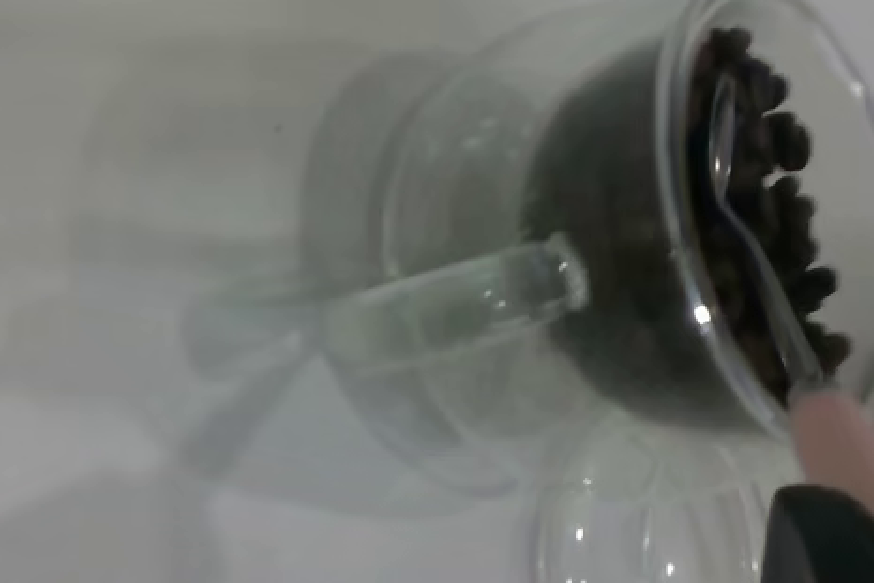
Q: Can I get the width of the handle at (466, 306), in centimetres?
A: 1.3 centimetres.
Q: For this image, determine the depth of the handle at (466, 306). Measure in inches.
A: 6.9 inches.
